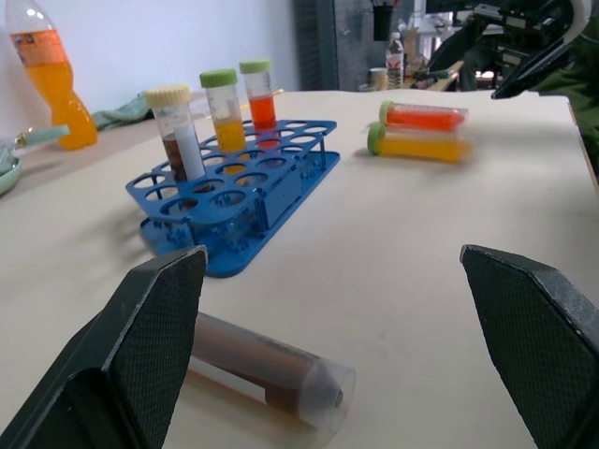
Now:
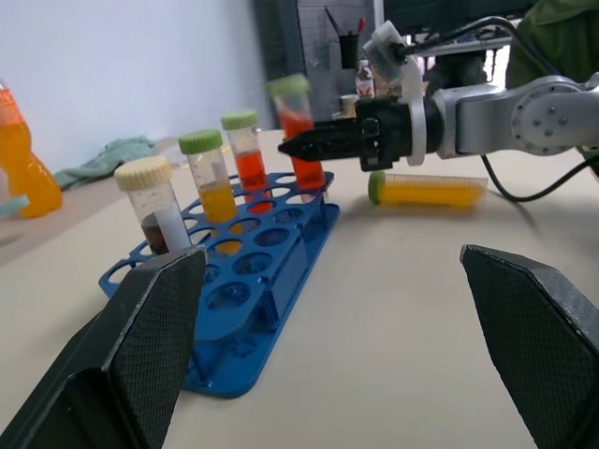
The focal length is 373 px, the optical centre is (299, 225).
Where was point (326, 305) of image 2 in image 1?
[311, 224]
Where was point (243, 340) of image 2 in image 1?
[238, 241]
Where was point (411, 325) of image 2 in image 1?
[377, 241]
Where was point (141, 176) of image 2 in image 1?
[165, 95]
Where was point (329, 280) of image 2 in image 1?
[318, 207]
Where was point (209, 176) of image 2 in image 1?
[224, 110]
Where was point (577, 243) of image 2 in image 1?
[539, 194]
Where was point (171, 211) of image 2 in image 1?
[188, 129]
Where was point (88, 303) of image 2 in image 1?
[117, 210]
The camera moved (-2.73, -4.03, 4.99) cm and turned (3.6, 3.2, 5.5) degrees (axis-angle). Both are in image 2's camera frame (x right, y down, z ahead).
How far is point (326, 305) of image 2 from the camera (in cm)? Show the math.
In image 1: (311, 224)
Lens distortion: small
Corrected for the turn = (311, 224) rotated by (-3.6, -3.2, -5.5) degrees = (291, 247)
Disparity in y = 247 - 305 = -58 px
Pixels from centre = 247 - 225 = 22 px
Depth = (focal length * move down - pixels from centre * move ahead) / disparity = (373 * (-4.03) - 22 * 4.99) / (-58) = (-1503.19 - 109.78) / (-58) = -1612.97 / (-58) = 27.8 cm
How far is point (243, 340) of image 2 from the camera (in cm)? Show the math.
In image 1: (238, 241)
Lens distortion: small
Corrected for the turn = (238, 241) rotated by (-3.6, -3.2, -5.5) degrees = (219, 272)
Disparity in y = 272 - 340 = -68 px
Pixels from centre = 272 - 225 = 47 px
Depth = (focal length * move down - pixels from centre * move ahead) / disparity = (373 * (-4.03) - 47 * 4.99) / (-68) = (-1503.19 - 234.53) / (-68) = -1737.72 / (-68) = 25.6 cm
